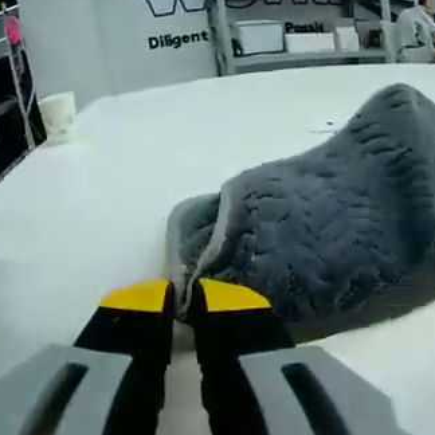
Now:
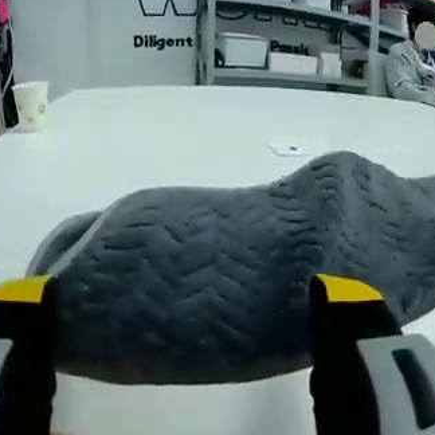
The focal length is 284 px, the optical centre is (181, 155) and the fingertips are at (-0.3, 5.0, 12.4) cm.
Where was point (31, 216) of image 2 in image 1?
[79, 225]
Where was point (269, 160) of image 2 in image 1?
[310, 137]
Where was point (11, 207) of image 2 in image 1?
[56, 218]
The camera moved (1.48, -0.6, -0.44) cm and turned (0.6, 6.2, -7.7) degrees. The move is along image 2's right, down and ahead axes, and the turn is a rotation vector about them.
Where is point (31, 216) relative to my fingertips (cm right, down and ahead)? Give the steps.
In image 1: (79, 225)
Lens distortion: too large to triangulate
Estimated depth ≈ 23.0 cm
Right of the camera ≈ -13.7 cm
Down from the camera ≈ 5.6 cm
Offset = (right, down, depth) - fingertips = (-13.7, 5.6, 23.0) - (-0.3, 5.0, 12.4) = (-13.4, 0.6, 10.6) cm
If I closed now, would that point be between the fingertips? no
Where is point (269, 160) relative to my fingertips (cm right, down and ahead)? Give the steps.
In image 1: (310, 137)
Lens distortion: too large to triangulate
Estimated depth ≈ 35.2 cm
Right of the camera ≈ 11.2 cm
Down from the camera ≈ 0.6 cm
Offset = (right, down, depth) - fingertips = (11.2, 0.6, 35.2) - (-0.3, 5.0, 12.4) = (11.5, -4.4, 22.8) cm
If I closed now, would that point be between the fingertips? no
